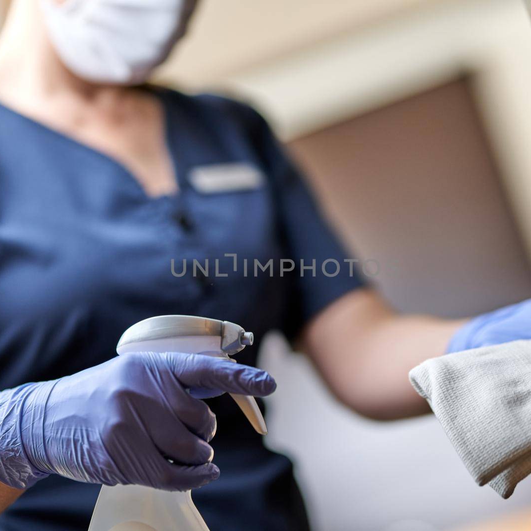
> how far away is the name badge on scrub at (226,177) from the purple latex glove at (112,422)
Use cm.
35.1 cm.
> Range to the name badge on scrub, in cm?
87.8 cm.
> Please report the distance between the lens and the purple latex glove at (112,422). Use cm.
57.8 cm.
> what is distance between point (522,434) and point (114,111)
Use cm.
48.0 cm.
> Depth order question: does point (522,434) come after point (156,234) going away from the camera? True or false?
False.
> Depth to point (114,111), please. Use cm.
86.8 cm.
